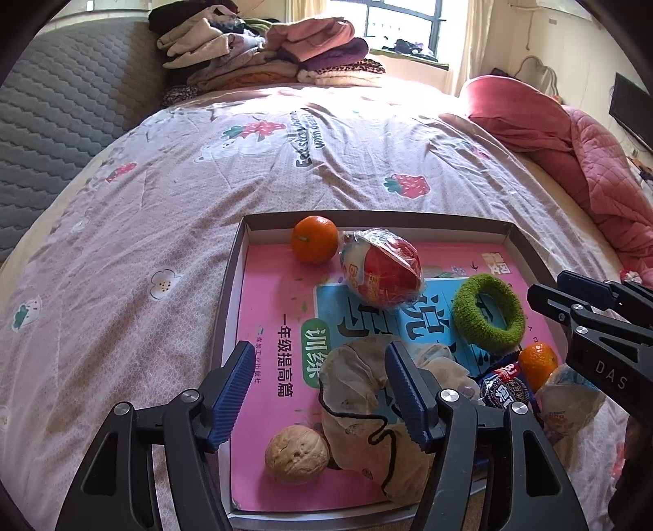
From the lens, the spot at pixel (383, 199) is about 28.8 cm away.
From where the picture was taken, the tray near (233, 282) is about 17.6 cm away.
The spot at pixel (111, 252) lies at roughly 21.1 cm from the camera.
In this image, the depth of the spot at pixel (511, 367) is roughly 12.9 cm.
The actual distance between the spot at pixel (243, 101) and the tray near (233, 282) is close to 61.3 cm.
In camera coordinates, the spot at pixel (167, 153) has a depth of 34.8 cm.
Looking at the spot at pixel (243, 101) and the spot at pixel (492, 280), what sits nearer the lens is the spot at pixel (492, 280).
